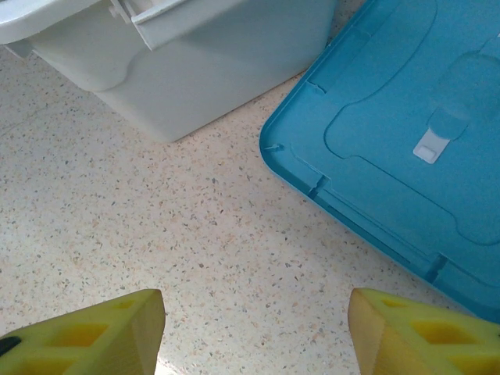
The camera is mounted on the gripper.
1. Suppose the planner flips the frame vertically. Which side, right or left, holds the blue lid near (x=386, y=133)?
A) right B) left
A)
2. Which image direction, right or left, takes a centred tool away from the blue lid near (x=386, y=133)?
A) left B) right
A)
